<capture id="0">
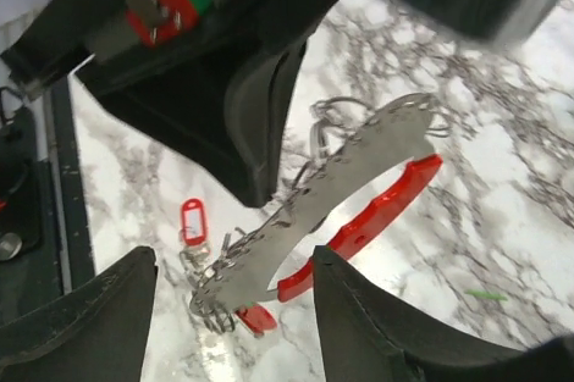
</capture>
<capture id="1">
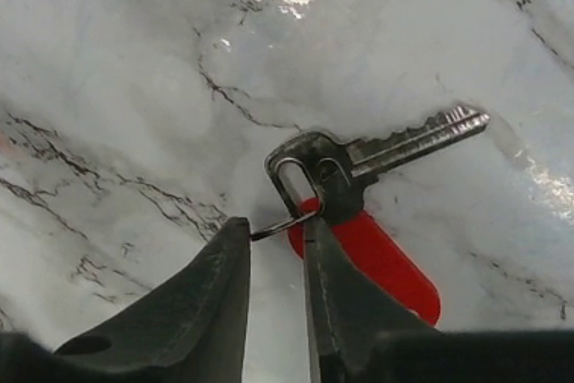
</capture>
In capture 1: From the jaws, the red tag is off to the right as seen in the photo.
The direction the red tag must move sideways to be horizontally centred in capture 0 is right.
